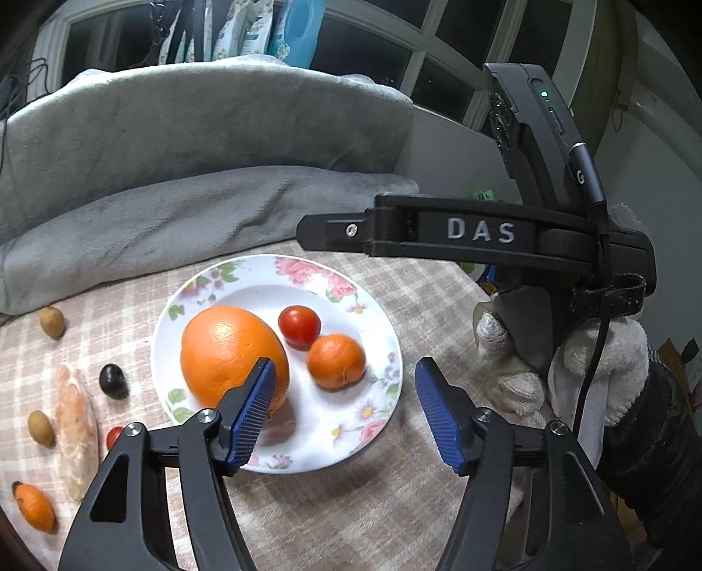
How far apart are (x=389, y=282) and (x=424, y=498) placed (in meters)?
0.23

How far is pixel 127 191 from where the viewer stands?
19.0 centimetres

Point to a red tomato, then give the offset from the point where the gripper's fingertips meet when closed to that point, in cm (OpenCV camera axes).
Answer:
(299, 325), offset (-3.3, -1.1, 5.8)

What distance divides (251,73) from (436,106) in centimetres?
153.5

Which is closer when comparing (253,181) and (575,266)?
(575,266)

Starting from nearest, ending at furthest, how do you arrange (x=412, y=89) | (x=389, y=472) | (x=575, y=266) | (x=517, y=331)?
1. (x=575, y=266)
2. (x=517, y=331)
3. (x=389, y=472)
4. (x=412, y=89)

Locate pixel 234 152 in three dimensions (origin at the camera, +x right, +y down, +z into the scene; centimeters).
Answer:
(-12.1, -15.2, 24.8)

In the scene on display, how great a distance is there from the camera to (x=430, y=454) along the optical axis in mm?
170

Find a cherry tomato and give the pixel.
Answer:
[115,436]

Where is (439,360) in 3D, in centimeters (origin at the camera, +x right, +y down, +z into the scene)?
(8.8, 6.5, 23.9)

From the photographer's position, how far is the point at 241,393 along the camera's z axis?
0.09 meters

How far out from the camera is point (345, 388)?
0.19 meters

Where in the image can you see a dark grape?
(113, 380)

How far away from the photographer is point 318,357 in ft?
0.56

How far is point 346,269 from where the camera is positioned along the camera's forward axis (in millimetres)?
302

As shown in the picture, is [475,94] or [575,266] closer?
[575,266]

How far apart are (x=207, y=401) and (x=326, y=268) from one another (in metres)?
0.15

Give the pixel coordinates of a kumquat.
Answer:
(34, 505)

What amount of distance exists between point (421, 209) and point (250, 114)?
9.94 inches

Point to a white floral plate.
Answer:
(377,308)

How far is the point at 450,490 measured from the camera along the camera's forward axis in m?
0.15

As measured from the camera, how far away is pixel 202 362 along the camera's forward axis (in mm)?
121

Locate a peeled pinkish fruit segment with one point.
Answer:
[77,435]
